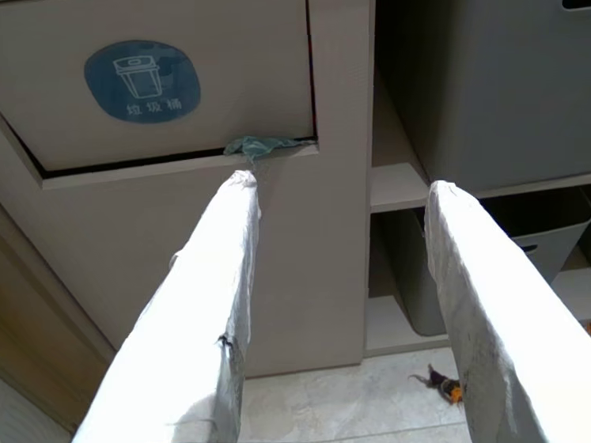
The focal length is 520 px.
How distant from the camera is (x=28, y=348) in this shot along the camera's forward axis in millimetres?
702

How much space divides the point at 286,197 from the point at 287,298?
0.224 metres

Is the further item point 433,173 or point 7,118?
point 433,173

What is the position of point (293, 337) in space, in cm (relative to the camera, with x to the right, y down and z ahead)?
(-0.4, 19.6, 87.6)

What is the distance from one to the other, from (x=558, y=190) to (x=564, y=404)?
2.802 ft

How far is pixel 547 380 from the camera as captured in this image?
73 millimetres

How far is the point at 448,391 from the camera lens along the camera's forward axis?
36.56 inches

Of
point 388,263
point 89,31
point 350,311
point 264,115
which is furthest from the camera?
point 388,263

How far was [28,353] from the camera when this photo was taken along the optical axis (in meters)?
0.703

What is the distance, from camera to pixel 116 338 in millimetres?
809

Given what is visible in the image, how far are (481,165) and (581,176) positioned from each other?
153mm

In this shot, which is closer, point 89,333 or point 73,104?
point 73,104

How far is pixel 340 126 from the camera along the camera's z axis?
53.3 cm

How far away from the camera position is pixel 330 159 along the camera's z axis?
56.6cm

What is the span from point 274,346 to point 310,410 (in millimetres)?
155

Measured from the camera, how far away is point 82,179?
0.554 meters

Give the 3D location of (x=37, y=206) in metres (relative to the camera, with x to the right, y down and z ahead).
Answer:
(-0.284, -0.017, 0.568)

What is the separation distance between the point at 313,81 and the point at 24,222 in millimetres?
363

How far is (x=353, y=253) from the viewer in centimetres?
70.4

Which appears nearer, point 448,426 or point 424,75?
point 424,75

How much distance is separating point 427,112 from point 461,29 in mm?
141

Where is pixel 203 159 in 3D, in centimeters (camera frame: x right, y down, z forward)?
(-9.9, -6.6, 55.7)

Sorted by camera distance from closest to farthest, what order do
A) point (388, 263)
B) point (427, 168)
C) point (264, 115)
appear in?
point (264, 115)
point (427, 168)
point (388, 263)
